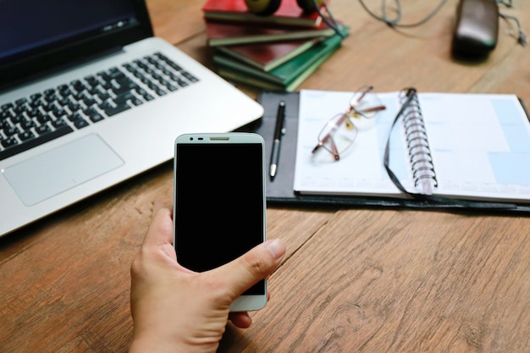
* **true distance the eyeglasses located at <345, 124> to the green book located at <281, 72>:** 11.9 centimeters
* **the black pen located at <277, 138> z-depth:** 73.0 centimeters
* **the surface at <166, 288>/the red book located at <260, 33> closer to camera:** The surface at <166, 288>
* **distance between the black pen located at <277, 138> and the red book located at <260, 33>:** 18.4 centimeters
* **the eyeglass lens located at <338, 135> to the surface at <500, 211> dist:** 19.4 centimeters
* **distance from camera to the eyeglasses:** 74.8 centimeters
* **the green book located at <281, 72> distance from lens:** 81.0 centimeters
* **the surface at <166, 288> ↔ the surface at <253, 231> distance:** 9.8 centimeters
